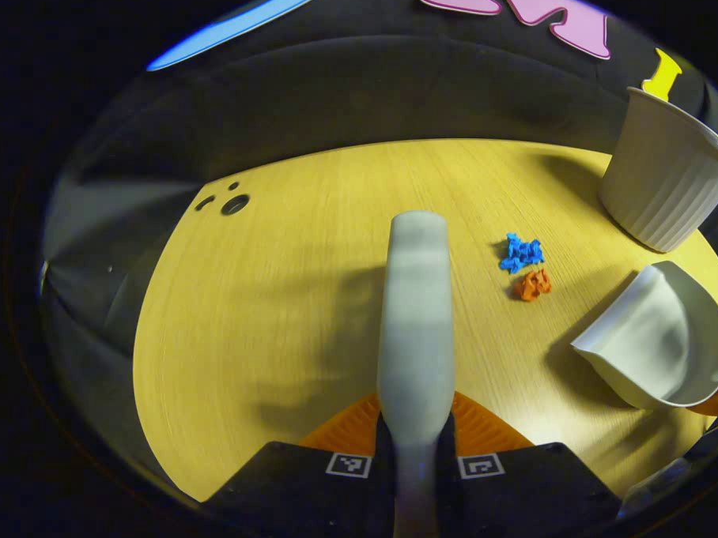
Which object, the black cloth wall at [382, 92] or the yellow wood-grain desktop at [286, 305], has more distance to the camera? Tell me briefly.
Looks like the black cloth wall.
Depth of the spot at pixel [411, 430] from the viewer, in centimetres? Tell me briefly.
It's 8.8 centimeters away.
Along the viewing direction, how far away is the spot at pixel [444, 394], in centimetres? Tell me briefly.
Roughly 9.7 centimeters.
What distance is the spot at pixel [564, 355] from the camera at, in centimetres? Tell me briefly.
Looks like 16.1 centimeters.
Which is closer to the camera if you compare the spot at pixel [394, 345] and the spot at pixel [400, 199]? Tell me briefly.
It looks like the spot at pixel [394, 345] is nearer.
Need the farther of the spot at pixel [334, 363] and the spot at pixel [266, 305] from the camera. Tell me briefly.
I think the spot at pixel [266, 305].
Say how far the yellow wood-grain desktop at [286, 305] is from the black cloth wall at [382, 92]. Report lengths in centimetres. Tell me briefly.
About 38.6 centimeters, straight-line.
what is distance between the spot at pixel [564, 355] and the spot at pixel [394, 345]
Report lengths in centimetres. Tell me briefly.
Roughly 18.1 centimeters in a straight line.
